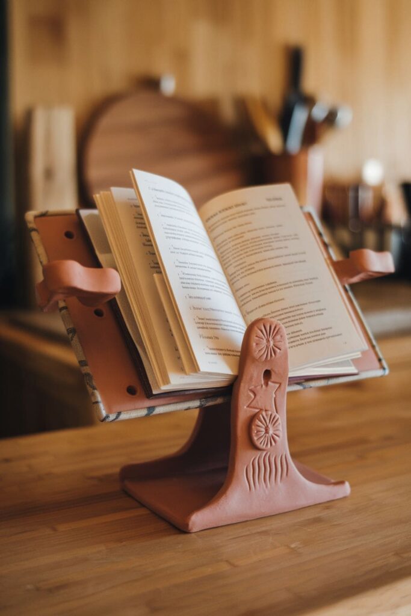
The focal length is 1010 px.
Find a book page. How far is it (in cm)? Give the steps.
Pixel: (193, 275)
Edge pixels: (148, 173), (231, 375)
Size in pixels = √((231 − 148)² + (375 − 173)²) = 218 px
Physical size ≈ 18.8 cm
Depth = focal length × physical size ÷ size in pixels = 1010 × 18.8 ÷ 218 = 87.1 cm
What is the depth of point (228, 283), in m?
0.923
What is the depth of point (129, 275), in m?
0.876
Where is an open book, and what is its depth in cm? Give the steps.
Pixel: (221, 281)
Edge pixels: (82, 219), (366, 344)
Size in pixels = √((366 − 82)² + (344 − 219)²) = 310 px
Physical size ≈ 27.5 cm
Depth = focal length × physical size ÷ size in pixels = 1010 × 27.5 ÷ 310 = 89.6 cm
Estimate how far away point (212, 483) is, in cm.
92.0
